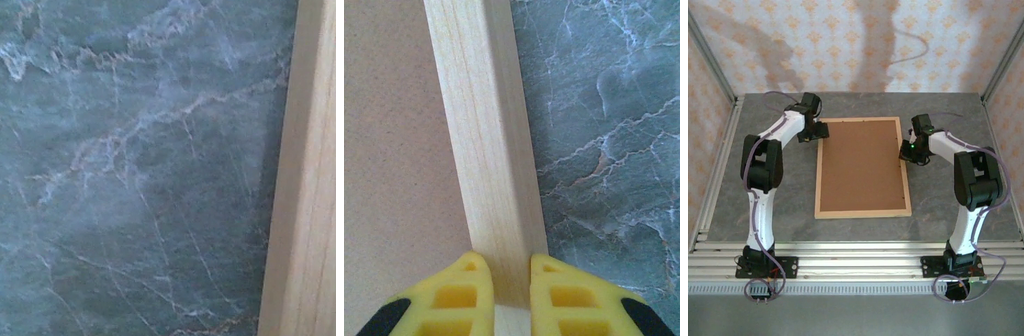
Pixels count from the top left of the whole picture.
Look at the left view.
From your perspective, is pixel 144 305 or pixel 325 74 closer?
pixel 325 74

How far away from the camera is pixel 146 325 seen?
117 mm

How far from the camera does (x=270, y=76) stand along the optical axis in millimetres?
114

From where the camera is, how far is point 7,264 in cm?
11.8

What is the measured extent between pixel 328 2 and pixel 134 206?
0.067 meters

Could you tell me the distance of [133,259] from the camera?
117 mm

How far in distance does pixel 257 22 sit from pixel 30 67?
0.193ft

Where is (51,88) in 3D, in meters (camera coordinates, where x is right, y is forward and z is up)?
(-0.029, 0.116, 0.020)

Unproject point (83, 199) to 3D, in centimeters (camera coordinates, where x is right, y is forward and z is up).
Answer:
(-2.2, 11.7, -0.8)

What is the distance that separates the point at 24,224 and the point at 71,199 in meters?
0.014

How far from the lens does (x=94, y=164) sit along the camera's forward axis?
0.116 m

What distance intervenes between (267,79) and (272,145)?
1.7 cm

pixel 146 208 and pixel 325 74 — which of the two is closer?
pixel 325 74

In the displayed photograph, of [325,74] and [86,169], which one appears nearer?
[325,74]

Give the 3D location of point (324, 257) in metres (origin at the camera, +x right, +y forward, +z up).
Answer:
(0.035, 0.092, -0.020)

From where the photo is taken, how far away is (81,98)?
4.57 inches

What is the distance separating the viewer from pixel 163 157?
11.5cm

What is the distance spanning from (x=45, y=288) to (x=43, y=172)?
0.100ft

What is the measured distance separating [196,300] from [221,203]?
28 mm

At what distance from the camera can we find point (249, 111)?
11.4 cm

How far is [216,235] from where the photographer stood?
4.54 inches
